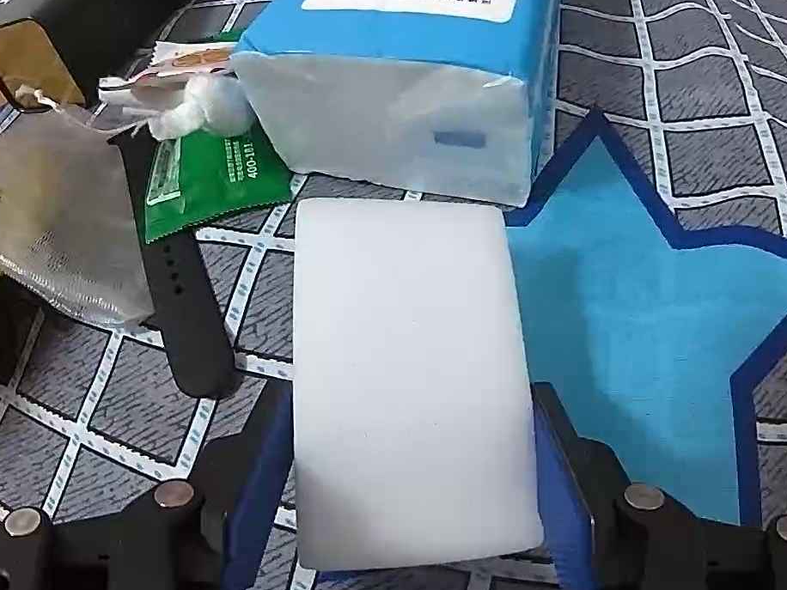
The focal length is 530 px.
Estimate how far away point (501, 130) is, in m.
0.140
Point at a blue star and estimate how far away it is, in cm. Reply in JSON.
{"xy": [654, 324], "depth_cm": 13.6}
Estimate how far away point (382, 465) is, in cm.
9.6
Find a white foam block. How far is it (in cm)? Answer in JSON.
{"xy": [415, 467], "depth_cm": 9.7}
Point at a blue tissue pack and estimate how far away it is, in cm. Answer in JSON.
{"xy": [400, 63], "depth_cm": 13.1}
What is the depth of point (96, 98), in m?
0.233
